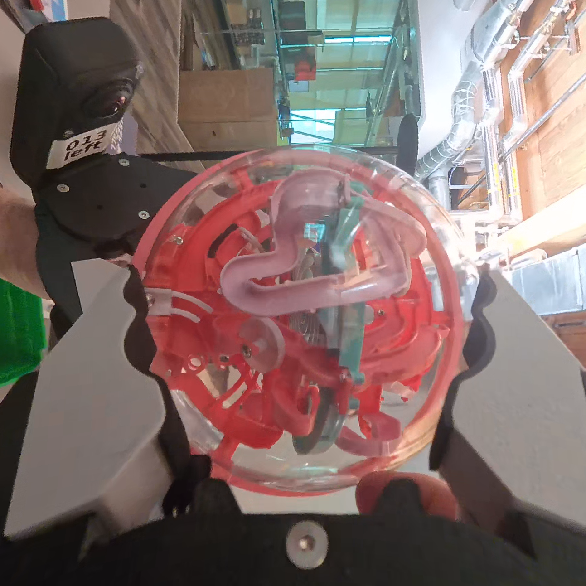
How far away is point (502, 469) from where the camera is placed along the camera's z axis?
0.201 feet

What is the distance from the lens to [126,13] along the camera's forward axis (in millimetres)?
2767

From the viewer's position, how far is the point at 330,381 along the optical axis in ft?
0.423

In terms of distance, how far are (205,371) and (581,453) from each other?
0.112 metres

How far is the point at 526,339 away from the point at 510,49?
162.21 inches

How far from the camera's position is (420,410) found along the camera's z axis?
0.133 meters

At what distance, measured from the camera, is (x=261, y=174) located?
145 mm

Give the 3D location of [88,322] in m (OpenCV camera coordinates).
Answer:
(-0.053, 0.008, 0.098)

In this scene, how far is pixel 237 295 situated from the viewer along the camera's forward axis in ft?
0.419

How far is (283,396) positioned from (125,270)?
0.225 ft

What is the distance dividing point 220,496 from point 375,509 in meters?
0.025

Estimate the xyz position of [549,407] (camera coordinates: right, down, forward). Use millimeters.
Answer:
(52, 23, 71)

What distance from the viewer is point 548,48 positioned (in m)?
2.818

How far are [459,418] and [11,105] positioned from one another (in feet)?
3.410

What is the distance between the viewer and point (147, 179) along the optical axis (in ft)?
0.753

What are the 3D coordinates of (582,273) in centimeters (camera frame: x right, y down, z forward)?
(139.9, -9.7, 169.8)

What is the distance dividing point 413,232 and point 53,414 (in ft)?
0.389

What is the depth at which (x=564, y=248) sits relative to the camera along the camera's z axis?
2.525 metres
